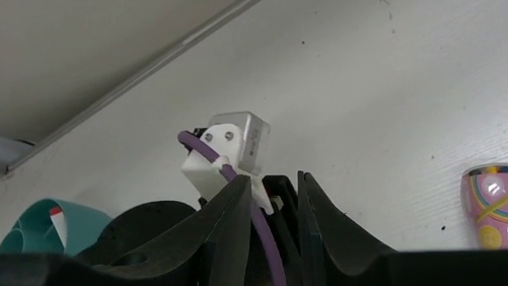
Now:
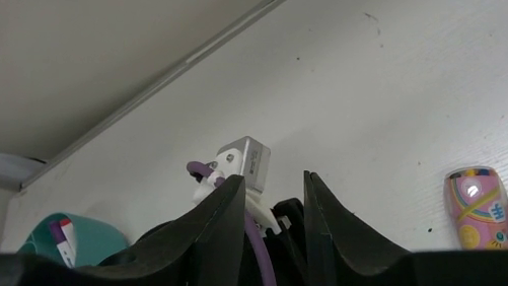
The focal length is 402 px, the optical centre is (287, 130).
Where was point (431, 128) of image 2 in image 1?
[446, 120]
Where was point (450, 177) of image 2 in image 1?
[469, 174]
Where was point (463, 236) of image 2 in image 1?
[483, 237]
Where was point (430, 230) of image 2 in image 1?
[443, 228]
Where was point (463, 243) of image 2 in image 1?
[483, 244]
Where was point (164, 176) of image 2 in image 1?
[159, 163]
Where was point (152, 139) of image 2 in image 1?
[146, 123]
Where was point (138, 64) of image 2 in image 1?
[132, 44]
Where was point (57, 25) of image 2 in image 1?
[46, 0]
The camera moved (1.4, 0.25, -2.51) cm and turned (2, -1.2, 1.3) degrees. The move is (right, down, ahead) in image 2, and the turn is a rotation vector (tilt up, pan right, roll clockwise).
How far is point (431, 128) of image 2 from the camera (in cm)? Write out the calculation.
In image 1: (446, 120)
Lens distortion: small
With the camera's turn undone = (446, 120) rotated by (-2, 1.2, -1.3) degrees = (456, 130)
Disparity in x = 456 - 431 = 25 px
Pixels from centre = 456 - 287 = 169 px
Depth = (focal length * move right - pixels from centre * move ahead) / disparity = (402 * 1.4 - 169 * (-2.51)) / 25 = (562.8 - (-424.19)) / 25 = 986.99 / 25 = 39.5 cm
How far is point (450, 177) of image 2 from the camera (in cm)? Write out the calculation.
In image 1: (469, 174)
Lens distortion: small
With the camera's turn undone = (469, 174) rotated by (-2, 1.2, -1.3) degrees = (481, 184)
Disparity in x = 481 - 450 = 31 px
Pixels from centre = 481 - 287 = 194 px
Depth = (focal length * move right - pixels from centre * move ahead) / disparity = (402 * 1.4 - 194 * (-2.51)) / 31 = (562.8 - (-486.94)) / 31 = 1049.74 / 31 = 33.9 cm
